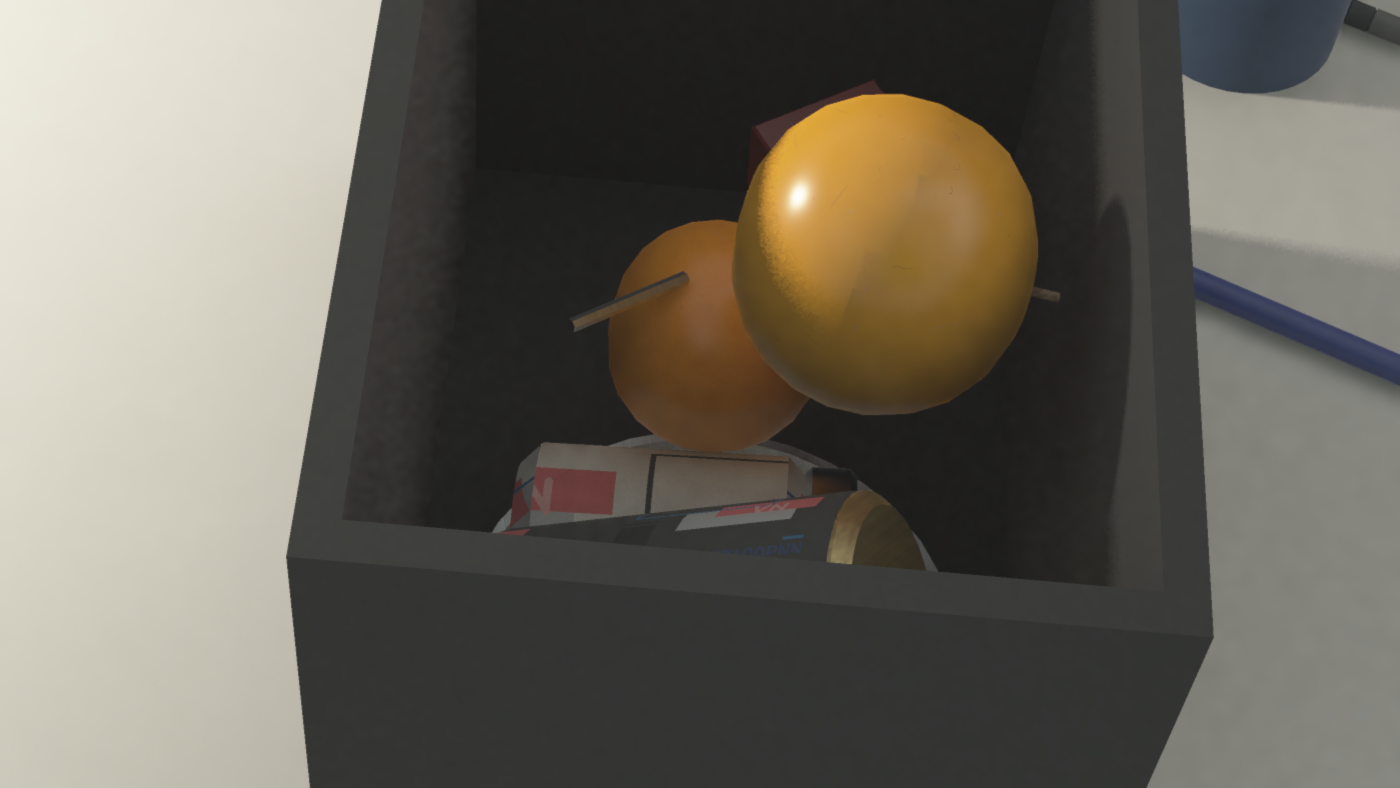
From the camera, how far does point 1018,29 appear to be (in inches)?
33.81

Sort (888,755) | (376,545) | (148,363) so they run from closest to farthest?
1. (376,545)
2. (888,755)
3. (148,363)

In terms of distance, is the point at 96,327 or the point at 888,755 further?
the point at 96,327

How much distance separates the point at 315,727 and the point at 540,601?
0.085 m

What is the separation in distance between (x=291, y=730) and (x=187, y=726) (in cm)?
3.0

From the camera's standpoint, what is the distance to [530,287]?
2.962 ft

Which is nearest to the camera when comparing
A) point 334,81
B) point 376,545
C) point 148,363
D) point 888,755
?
point 376,545

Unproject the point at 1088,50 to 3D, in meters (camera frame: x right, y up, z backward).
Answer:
(0.109, 0.097, -0.771)

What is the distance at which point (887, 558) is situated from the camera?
694 mm

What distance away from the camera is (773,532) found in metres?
0.681

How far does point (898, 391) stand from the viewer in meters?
0.683

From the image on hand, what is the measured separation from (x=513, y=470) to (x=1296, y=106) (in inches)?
12.61

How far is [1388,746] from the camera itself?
2.723 feet

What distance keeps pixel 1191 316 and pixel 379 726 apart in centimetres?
21.4

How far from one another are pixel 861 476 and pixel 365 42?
24.4cm

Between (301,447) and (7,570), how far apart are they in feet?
0.321

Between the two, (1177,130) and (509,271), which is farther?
(509,271)

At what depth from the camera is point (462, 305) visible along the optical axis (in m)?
0.897

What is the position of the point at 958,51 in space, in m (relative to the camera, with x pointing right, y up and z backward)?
(0.082, 0.109, -0.869)

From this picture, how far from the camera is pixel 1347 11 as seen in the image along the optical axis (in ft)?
3.262

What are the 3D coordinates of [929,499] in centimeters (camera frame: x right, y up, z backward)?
(7.2, -3.3, -86.6)

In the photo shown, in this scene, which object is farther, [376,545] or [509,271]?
[509,271]

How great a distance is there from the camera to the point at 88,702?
0.808 meters
